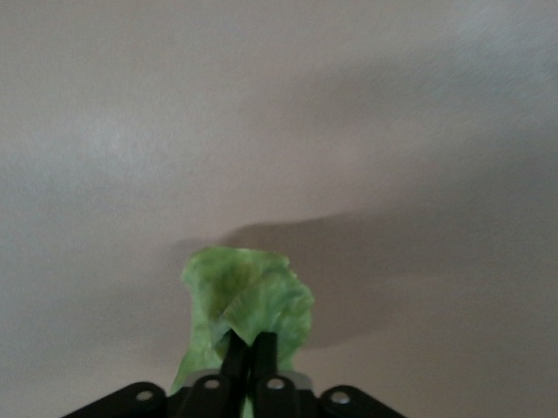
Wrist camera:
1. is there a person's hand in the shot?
no, no hand visible
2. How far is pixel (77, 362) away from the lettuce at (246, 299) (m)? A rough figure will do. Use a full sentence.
The direct distance between pixel (77, 362) and the lettuce at (246, 299) works out to 0.17 m.
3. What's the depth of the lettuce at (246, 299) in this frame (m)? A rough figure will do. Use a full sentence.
The z-distance from the camera to the lettuce at (246, 299) is 0.15 m.
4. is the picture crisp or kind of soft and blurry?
kind of soft and blurry
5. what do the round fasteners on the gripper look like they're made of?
metal
